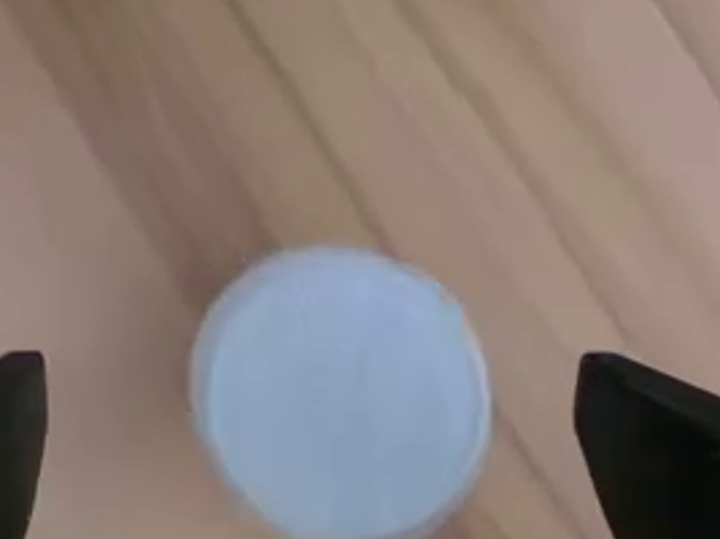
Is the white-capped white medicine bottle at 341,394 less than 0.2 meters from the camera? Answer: Yes
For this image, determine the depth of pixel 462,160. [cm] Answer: 23.1 centimeters.
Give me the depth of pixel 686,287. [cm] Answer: Roughly 23.8 centimeters from the viewpoint.
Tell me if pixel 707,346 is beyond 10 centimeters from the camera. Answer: Yes
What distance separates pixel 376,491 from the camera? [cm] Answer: 13.1 centimeters from the camera.
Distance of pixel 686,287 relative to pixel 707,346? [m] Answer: ~0.016 meters
